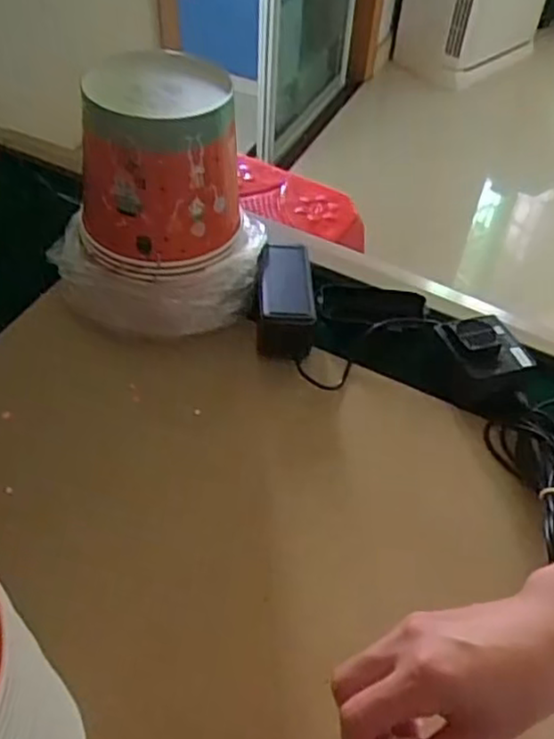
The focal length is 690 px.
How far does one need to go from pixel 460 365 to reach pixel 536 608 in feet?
1.085

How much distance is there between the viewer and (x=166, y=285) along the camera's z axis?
0.658m

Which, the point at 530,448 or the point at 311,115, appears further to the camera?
the point at 311,115

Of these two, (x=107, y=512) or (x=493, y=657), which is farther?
(x=107, y=512)

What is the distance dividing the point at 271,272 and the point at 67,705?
0.434 m

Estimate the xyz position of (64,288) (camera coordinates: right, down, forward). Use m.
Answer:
(-0.214, -0.081, 0.695)

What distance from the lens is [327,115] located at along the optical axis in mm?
2525

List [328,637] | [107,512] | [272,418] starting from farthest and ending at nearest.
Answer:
[272,418] > [107,512] > [328,637]

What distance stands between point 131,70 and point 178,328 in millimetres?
241

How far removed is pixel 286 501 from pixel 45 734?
0.254 meters

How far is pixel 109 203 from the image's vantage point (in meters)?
0.622

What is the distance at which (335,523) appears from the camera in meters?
0.588

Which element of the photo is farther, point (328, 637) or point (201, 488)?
point (201, 488)

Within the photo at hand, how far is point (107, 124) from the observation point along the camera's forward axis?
0.578 metres

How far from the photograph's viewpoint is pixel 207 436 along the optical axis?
2.067 ft

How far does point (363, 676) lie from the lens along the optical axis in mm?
334

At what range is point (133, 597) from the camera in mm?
522

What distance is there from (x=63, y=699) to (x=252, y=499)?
21.5cm

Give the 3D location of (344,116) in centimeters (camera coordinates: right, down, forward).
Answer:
(23.8, -89.8, 249.1)

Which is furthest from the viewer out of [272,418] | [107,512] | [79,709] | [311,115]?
[311,115]

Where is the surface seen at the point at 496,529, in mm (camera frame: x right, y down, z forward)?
(187, 137, 589)

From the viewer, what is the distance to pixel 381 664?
1.088 ft

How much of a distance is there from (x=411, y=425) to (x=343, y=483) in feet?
0.293
